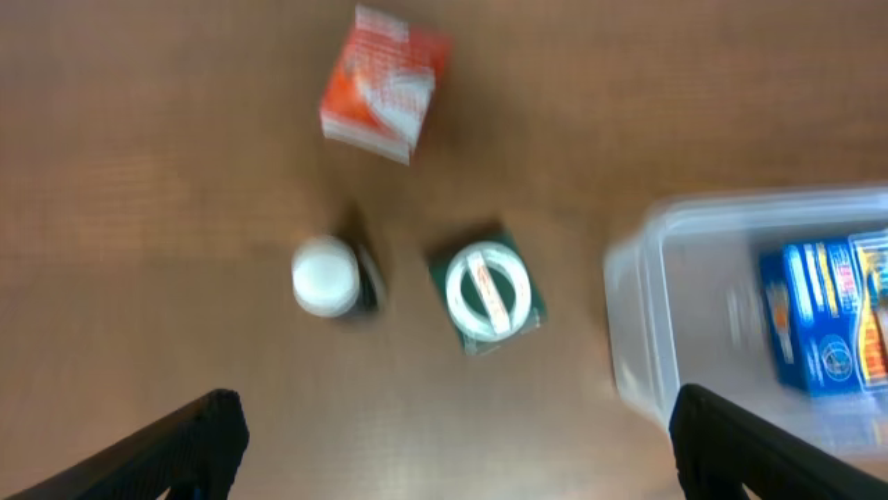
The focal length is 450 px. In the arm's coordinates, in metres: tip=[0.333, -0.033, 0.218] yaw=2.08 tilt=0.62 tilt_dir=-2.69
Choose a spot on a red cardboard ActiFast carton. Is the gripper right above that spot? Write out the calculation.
Red cardboard ActiFast carton: pixel (393, 60)
Going straight down, the gripper lands at: (432, 351)
Offset right in the image: about -0.032 m
Offset up in the image: about 0.200 m
Image right, in the arm's axes = (cos(yaw), sin(yaw)) = (cos(2.08), sin(2.08)) = (-0.487, 0.873)
Image up, in the arm's axes = (-sin(yaw), cos(yaw)) = (-0.873, -0.487)
Move = offset right * image right + offset up * image up = -0.032 * (-0.487, 0.873) + 0.200 * (-0.873, -0.487) = (-0.159, -0.125) m
Goal = tip + move = (0.333, -0.033) + (-0.159, -0.125) = (0.174, -0.158) m
Distance to move = sqrt((-0.159)^2 + (-0.125)^2) = 0.202 m
Lined up (within 0.02 m)? 0.202 >= 0.02, so no
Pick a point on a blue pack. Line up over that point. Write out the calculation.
Blue pack: pixel (824, 275)
Going straight down, the gripper lands at: (432, 351)
Offset right in the image: about 0.256 m
Offset up in the image: about 0.053 m
Image right, in the arm's axes = (cos(yaw), sin(yaw)) = (cos(2.08), sin(2.08)) = (-0.487, 0.873)
Image up, in the arm's axes = (-sin(yaw), cos(yaw)) = (-0.873, -0.487)
Move = offset right * image right + offset up * image up = 0.256 * (-0.487, 0.873) + 0.053 * (-0.873, -0.487) = (-0.171, 0.198) m
Goal = tip + move = (0.333, -0.033) + (-0.171, 0.198) = (0.162, 0.165) m
Distance to move = sqrt((-0.171)^2 + 0.198^2) = 0.262 m
Lined up before moving (within 0.02 m)? 0.262 >= 0.02, so no
